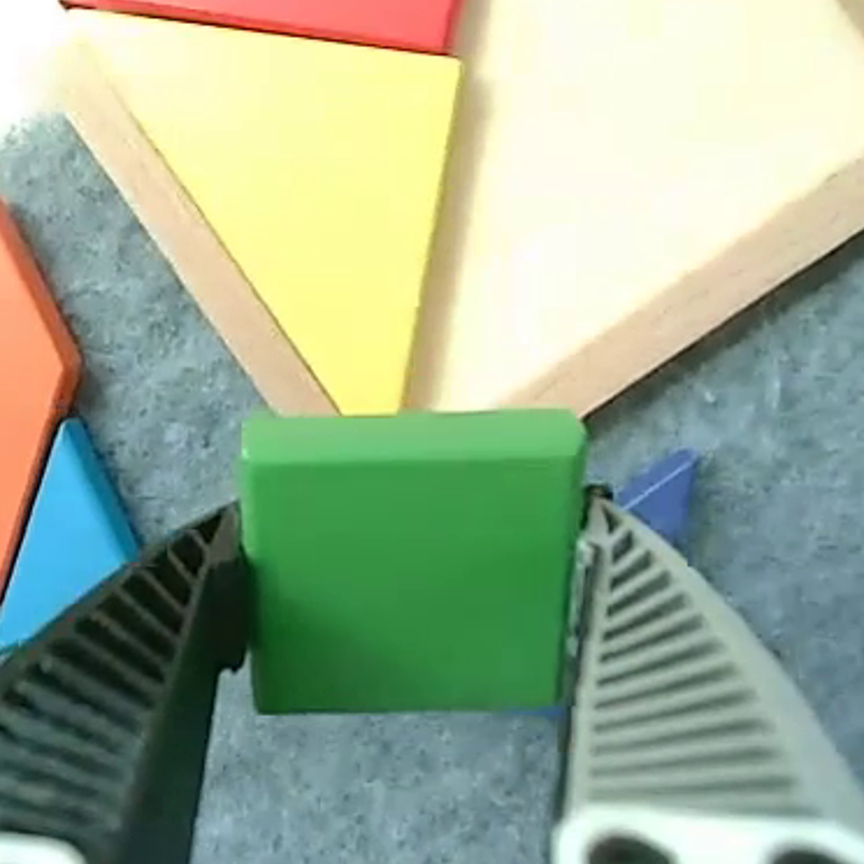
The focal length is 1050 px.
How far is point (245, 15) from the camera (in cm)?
17.6
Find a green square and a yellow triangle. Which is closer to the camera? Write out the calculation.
Green square: at (412, 537), depth ≈ 11.4 cm
Yellow triangle: at (307, 147), depth ≈ 17.6 cm
Compare the depths: 11.4 < 17.6
Closer: green square
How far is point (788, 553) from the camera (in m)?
0.18
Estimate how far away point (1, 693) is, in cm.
9.4
